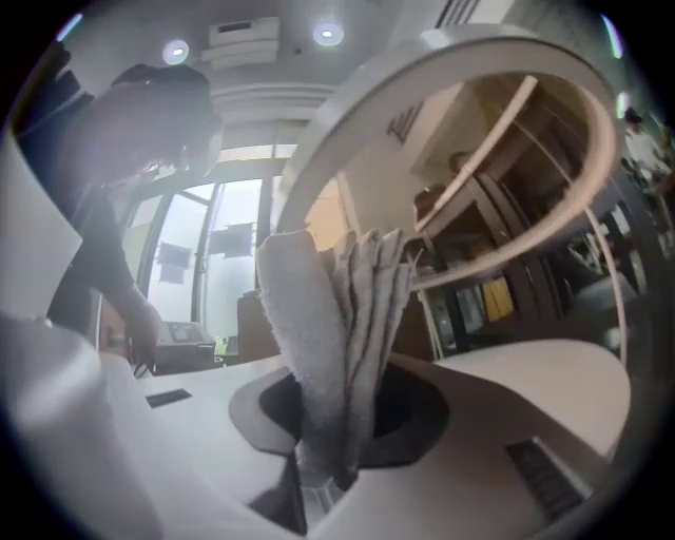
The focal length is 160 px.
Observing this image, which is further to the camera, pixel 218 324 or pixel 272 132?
pixel 272 132

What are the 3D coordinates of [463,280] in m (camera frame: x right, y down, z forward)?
(0.487, 0.047, 0.538)

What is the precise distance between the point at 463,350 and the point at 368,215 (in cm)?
148.8

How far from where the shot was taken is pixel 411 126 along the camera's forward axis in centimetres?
211.6

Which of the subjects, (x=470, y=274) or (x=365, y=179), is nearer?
(x=470, y=274)

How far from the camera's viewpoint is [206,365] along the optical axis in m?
0.170

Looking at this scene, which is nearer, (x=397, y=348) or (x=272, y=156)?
(x=397, y=348)

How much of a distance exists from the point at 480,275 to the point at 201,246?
2.259 m

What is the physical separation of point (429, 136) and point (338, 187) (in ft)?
5.002

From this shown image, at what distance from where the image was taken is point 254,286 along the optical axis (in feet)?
4.754

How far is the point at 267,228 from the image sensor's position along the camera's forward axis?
1.689 m

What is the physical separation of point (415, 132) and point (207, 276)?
11.088 ft

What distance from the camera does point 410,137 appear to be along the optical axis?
78.48 inches

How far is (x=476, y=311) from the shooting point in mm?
1299

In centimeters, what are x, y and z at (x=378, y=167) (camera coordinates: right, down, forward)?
(55.1, -146.6, 206.3)

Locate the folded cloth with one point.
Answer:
[328, 349]

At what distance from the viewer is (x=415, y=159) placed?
206.3 centimetres

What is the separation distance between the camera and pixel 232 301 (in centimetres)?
135.9
